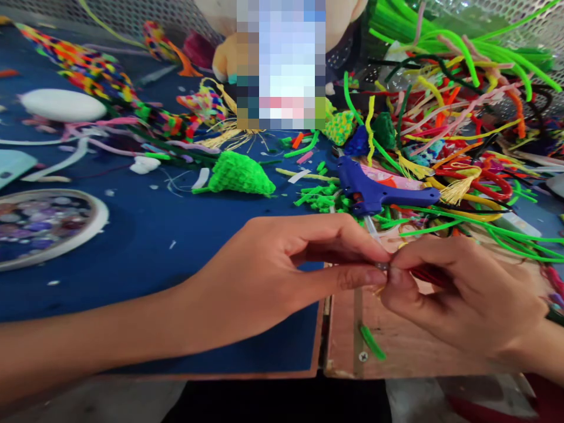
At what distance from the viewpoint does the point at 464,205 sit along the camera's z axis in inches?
8.02

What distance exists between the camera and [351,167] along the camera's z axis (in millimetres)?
203

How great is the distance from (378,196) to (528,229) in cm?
21.4

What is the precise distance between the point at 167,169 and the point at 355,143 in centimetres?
22.9

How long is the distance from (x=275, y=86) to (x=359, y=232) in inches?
18.57

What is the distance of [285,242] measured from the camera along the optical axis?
0.289ft

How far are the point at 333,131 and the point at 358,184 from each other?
134 millimetres

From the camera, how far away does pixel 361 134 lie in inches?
9.65

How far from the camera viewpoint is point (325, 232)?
8.9 centimetres

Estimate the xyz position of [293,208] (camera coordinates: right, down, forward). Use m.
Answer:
(0.013, -0.004, 0.206)

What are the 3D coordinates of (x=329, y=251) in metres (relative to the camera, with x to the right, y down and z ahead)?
(0.030, 0.034, 0.115)

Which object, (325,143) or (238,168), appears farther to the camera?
(325,143)

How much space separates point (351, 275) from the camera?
0.090 m

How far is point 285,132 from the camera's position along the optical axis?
29.8 centimetres

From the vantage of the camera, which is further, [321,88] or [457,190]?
[321,88]

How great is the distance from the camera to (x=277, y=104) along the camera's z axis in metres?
0.403

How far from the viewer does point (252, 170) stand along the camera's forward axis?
0.198 meters

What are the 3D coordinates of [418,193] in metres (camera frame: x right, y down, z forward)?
(0.149, -0.028, 0.177)

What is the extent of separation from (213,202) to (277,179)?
7.3 centimetres

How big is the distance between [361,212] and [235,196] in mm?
133
